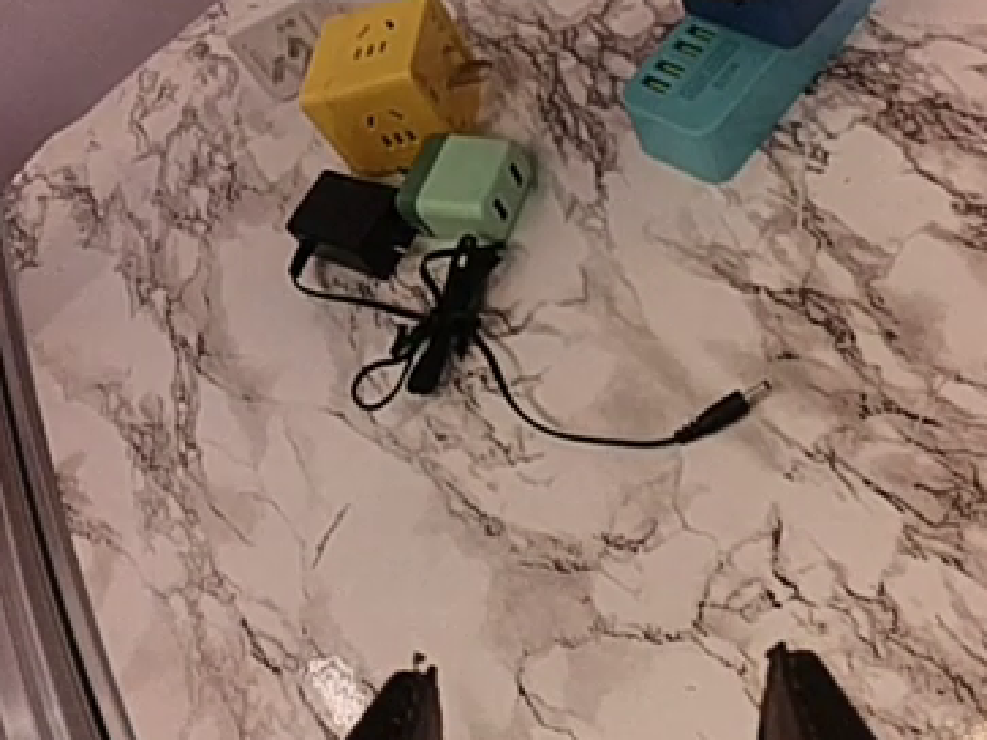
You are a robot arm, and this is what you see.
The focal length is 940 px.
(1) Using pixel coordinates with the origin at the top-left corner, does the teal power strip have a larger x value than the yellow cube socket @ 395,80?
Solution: Yes
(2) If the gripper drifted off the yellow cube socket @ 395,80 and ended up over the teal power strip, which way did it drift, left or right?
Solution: Right
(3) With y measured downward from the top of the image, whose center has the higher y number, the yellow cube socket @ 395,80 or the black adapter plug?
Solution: The black adapter plug
